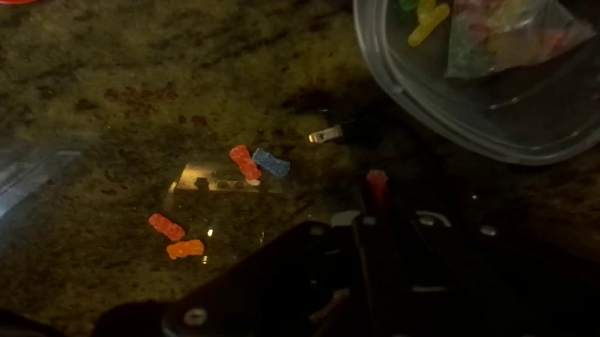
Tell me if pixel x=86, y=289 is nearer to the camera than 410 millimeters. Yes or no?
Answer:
Yes.
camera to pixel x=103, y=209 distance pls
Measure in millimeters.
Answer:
Roughly 287 millimeters.
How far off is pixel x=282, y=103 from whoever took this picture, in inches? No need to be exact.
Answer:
Roughly 10 inches.
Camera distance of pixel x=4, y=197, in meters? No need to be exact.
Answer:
Roughly 0.28 meters.
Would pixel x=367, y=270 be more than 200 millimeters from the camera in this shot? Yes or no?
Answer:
No.
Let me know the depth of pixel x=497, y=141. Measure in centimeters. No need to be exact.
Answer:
Roughly 20 centimeters.
